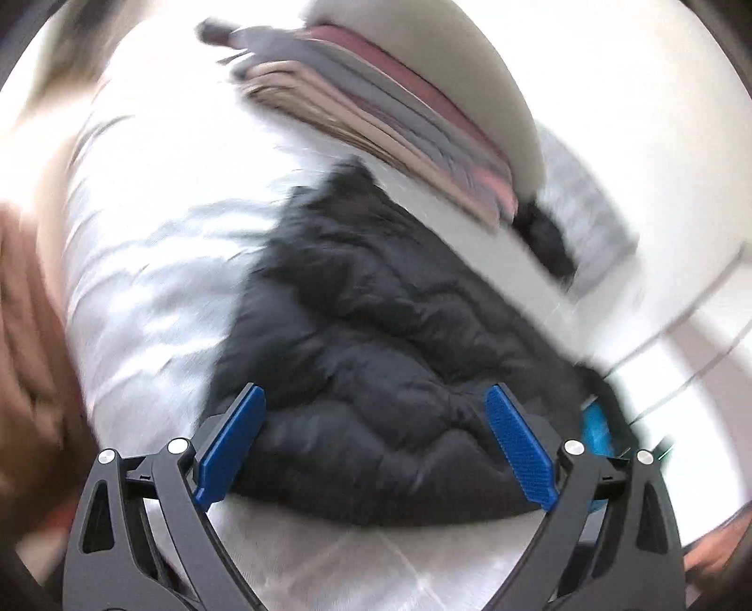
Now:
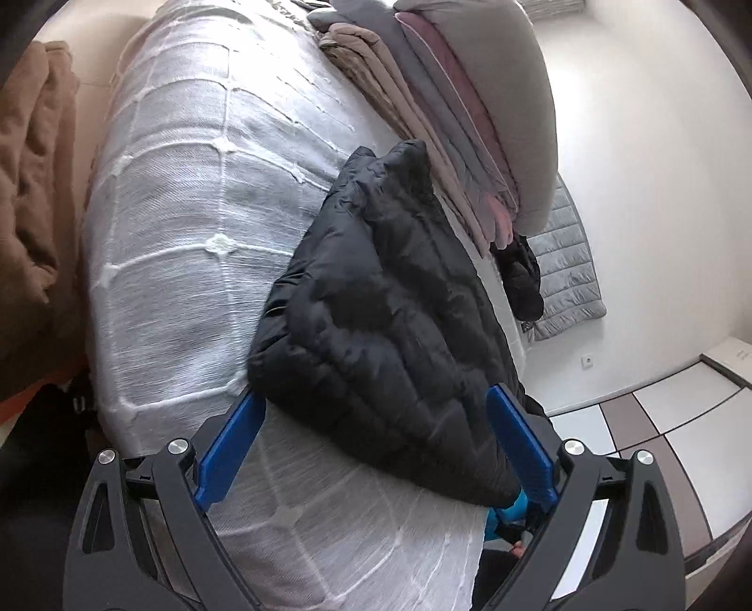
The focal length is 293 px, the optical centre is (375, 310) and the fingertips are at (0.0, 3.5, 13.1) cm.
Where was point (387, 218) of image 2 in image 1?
[312, 268]
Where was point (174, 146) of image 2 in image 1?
[98, 285]
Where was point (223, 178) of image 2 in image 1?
[140, 299]
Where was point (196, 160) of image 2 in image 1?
[115, 292]
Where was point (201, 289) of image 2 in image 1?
[146, 409]
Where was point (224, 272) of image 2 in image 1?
[162, 387]
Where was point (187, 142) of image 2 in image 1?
[106, 277]
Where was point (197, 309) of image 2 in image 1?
[145, 423]
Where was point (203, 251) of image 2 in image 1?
[138, 377]
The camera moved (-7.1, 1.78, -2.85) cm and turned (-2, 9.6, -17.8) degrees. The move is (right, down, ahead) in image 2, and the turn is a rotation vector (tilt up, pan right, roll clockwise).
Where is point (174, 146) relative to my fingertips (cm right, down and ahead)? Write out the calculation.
Same point in image 1: (98, 285)
Lens distortion: too large to triangulate
Estimated depth ≈ 12.0 cm
Right of the camera ≈ -11.7 cm
Down from the camera ≈ -9.6 cm
Offset = (right, down, depth) − fingertips = (-11.7, -9.6, 12.0) − (0.0, 3.5, 13.1) = (-11.7, -13.1, -1.1) cm
Between the fingers? no
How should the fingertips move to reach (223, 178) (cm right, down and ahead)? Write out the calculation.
Same point in image 1: (140, 299)
Lens distortion: too large to triangulate
Estimated depth ≈ 14.9 cm
Right of the camera ≈ -9.4 cm
Down from the camera ≈ -8.1 cm
Offset = (right, down, depth) − fingertips = (-9.4, -8.1, 14.9) − (0.0, 3.5, 13.1) = (-9.4, -11.6, 1.8) cm
Between the fingers? no
